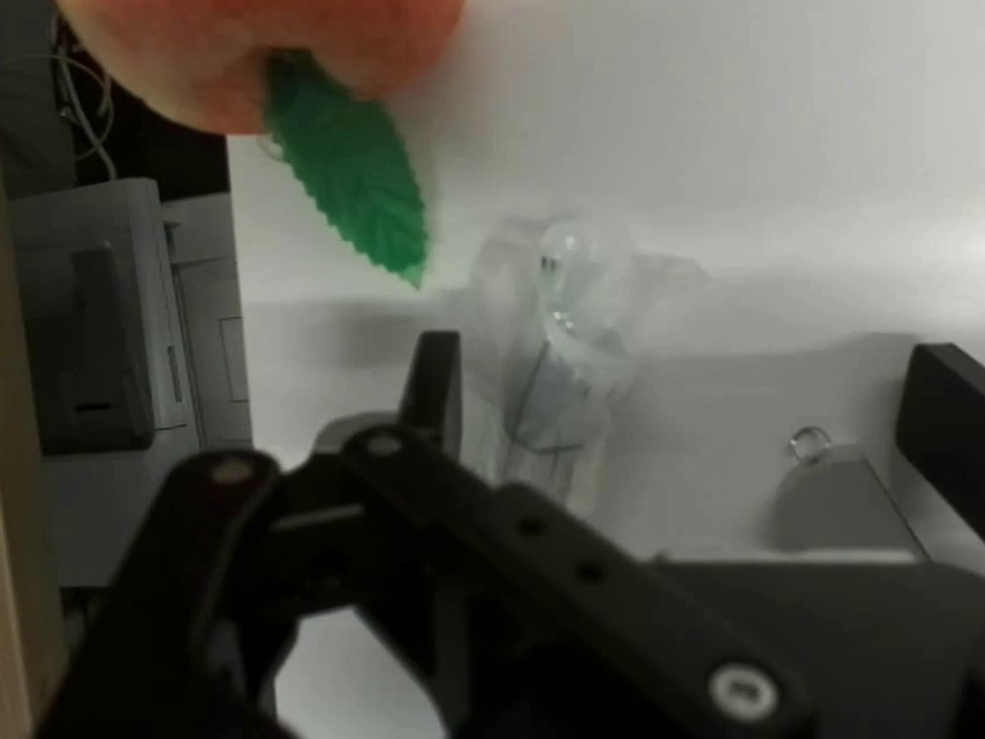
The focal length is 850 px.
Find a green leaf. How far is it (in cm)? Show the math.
Pixel: (338, 137)
Edge pixels: (311, 196), (398, 134)
Span in the image = sqrt((398 - 311)**2 + (196 - 134)**2) = 107 px
Actual span ~ 2.0 cm
Depth = focal length * actual span / span in the image = 850 * 2.0 / 107 = 15.9 cm
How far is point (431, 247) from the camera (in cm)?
18.3
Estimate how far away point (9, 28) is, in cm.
105.1
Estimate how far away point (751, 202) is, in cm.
16.2
